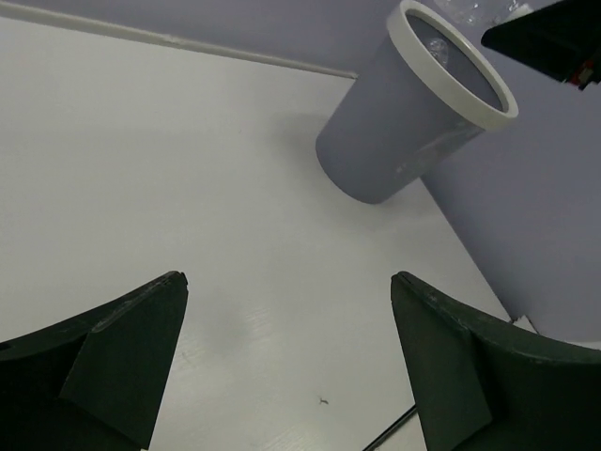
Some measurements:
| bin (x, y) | (394, 136) |
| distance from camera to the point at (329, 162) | 686 mm |
